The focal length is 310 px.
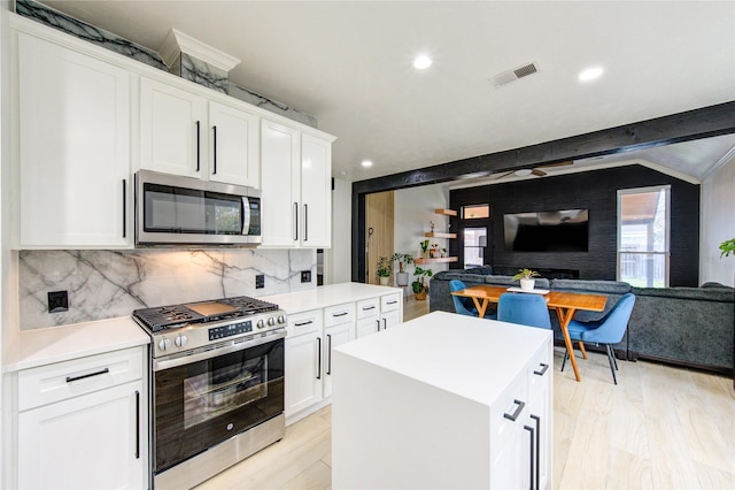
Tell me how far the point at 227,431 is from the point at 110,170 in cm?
167

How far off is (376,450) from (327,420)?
1419 millimetres

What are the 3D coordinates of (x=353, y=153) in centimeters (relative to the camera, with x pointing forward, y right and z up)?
(433, -20, 128)

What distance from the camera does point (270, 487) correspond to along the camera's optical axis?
179cm

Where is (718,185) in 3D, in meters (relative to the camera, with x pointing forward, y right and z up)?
(4.49, 5.12, 0.86)

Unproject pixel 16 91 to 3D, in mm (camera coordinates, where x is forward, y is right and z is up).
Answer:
(1447, -1649, 721)

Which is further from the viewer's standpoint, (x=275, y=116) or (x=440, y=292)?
(x=440, y=292)

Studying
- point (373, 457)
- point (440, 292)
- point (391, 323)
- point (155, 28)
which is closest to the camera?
point (373, 457)

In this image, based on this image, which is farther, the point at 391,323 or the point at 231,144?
the point at 391,323

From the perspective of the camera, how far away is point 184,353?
1657mm

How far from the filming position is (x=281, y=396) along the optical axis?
84.8 inches

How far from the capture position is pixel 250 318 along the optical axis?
6.41ft

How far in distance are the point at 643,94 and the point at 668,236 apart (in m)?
4.66

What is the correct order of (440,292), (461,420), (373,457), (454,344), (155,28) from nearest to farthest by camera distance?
(461,420) → (373,457) → (454,344) → (155,28) → (440,292)

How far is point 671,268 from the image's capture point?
566cm

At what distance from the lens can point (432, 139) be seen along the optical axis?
3.78m

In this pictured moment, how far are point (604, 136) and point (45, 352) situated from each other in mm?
4846

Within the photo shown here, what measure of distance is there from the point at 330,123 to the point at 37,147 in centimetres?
235

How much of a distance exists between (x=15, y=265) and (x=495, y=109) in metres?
3.66

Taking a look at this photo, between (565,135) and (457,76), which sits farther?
(565,135)

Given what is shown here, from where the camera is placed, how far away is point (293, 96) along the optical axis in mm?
2719

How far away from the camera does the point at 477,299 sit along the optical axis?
397 cm

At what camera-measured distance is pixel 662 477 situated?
185 cm
